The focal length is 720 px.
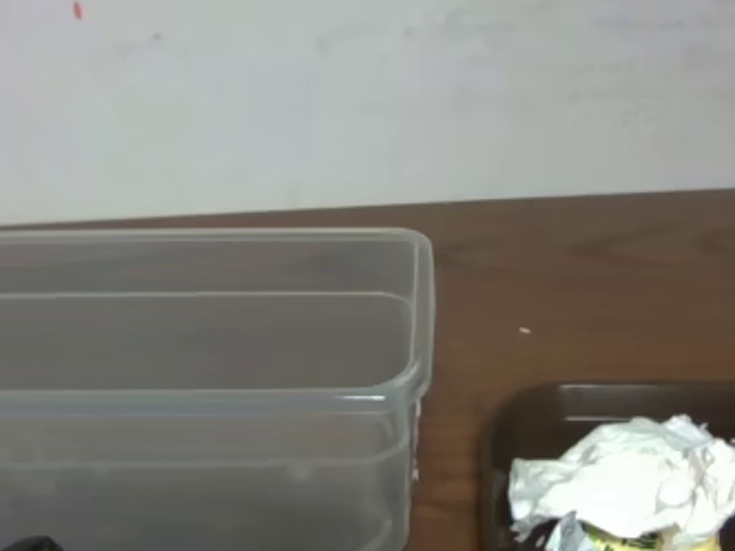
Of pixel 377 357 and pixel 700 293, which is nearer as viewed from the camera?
pixel 377 357

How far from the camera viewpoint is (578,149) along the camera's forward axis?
0.598 m

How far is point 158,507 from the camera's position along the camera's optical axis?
27.6cm

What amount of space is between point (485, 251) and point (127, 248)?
27.2 cm

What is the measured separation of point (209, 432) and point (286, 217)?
37.4cm

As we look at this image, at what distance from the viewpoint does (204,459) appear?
25.8 cm

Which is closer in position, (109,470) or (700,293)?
(109,470)

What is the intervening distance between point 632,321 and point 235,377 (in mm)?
243

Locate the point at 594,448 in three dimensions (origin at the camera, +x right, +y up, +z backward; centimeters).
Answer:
(10.2, -7.8, -31.4)

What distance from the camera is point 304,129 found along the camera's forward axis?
1.942ft

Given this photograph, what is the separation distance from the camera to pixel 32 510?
281 mm

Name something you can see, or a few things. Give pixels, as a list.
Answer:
- tub [67,386]

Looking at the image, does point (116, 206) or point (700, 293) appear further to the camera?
point (116, 206)

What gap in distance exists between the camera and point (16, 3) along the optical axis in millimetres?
549

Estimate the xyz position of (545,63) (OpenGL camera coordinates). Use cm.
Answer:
(14.1, 16.6, -56.6)

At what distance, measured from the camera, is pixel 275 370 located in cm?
38.0

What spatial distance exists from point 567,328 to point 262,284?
19.5 cm

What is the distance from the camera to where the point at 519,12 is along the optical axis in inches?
21.62
